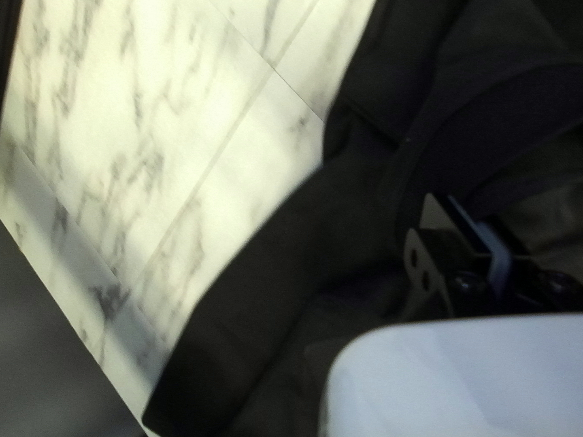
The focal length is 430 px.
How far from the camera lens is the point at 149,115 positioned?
0.384 metres

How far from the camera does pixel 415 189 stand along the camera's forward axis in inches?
6.62

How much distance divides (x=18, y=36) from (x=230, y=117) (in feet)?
0.987

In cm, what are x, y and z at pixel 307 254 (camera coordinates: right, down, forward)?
(1.1, 2.5, 31.4)

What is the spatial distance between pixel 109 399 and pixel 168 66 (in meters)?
0.433

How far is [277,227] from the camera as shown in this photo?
0.321 meters

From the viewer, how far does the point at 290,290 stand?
33.1 centimetres

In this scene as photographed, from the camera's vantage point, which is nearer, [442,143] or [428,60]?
[442,143]

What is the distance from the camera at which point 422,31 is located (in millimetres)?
234

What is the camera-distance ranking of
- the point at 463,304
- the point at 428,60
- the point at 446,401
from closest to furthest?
1. the point at 446,401
2. the point at 463,304
3. the point at 428,60

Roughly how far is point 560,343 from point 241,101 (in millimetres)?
281

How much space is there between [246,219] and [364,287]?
11.5cm

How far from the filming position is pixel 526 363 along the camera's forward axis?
0.246ft

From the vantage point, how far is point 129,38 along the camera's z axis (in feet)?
1.221

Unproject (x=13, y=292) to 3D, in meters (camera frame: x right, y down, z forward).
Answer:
(-0.385, 0.102, 0.596)

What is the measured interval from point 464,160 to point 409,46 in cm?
10.9

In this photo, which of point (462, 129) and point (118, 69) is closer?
point (462, 129)

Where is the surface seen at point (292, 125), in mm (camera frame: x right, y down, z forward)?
(1, -64, 306)

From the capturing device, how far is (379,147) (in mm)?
249

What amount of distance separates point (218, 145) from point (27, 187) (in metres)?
0.334

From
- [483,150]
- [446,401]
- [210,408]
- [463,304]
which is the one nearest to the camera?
[446,401]

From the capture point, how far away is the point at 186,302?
1.397ft
